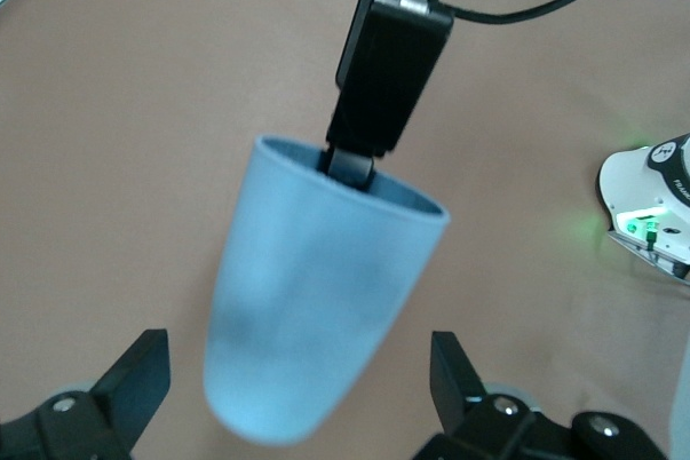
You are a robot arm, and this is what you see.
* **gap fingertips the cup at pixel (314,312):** 0.088 m
